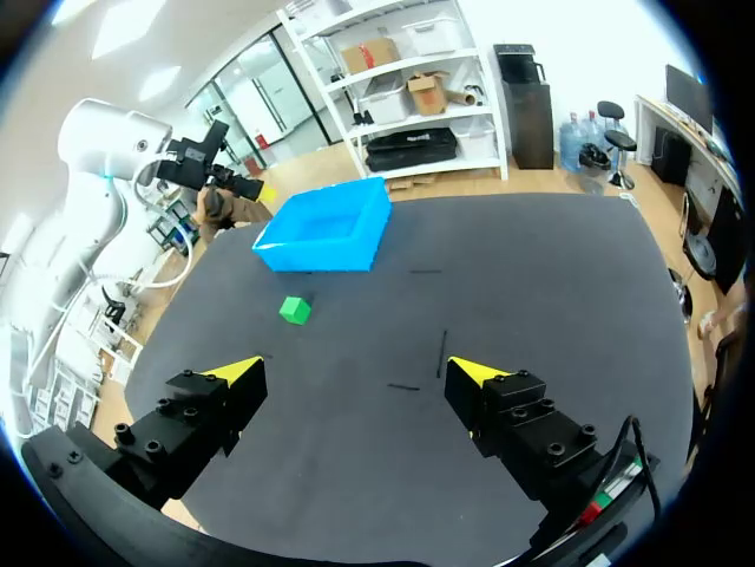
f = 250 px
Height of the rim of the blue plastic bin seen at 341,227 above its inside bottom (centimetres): 7.0
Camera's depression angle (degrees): 47
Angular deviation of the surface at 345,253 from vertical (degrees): 3
